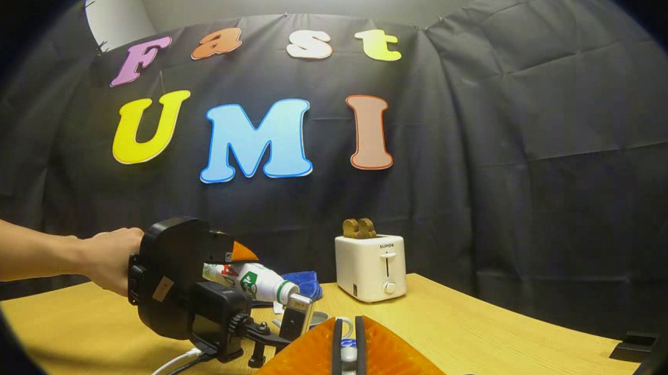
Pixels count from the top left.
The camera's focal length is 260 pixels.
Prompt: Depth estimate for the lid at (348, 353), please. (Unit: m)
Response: Close to 0.085 m.

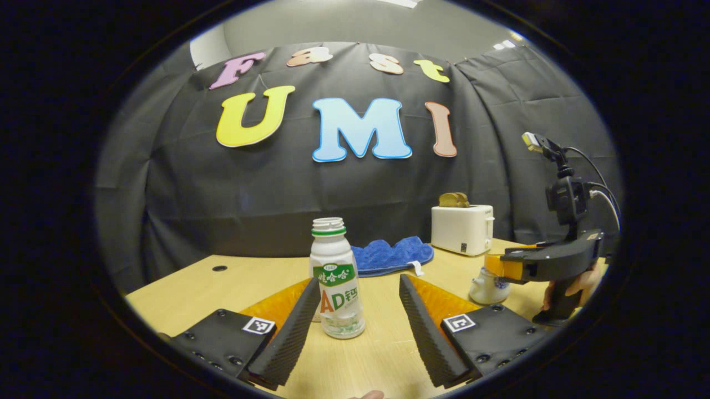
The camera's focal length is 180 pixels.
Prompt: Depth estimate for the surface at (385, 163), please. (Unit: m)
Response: Close to 0.657 m.

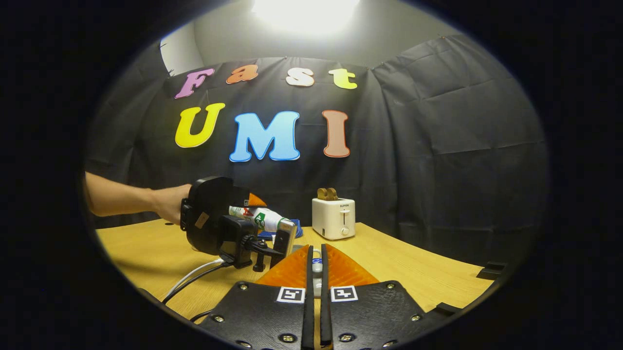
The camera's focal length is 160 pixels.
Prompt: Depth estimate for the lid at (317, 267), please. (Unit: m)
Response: Close to 0.094 m.

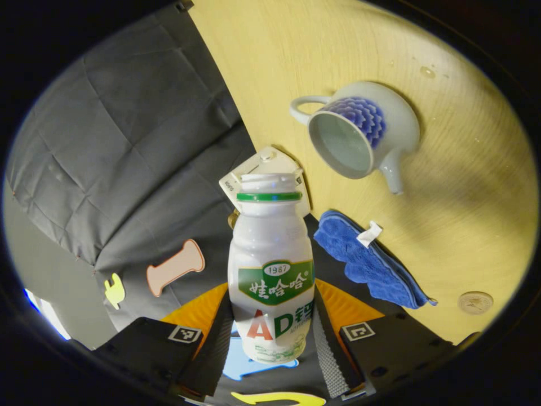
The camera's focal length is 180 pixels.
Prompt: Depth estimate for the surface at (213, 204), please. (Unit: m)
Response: Close to 0.699 m.

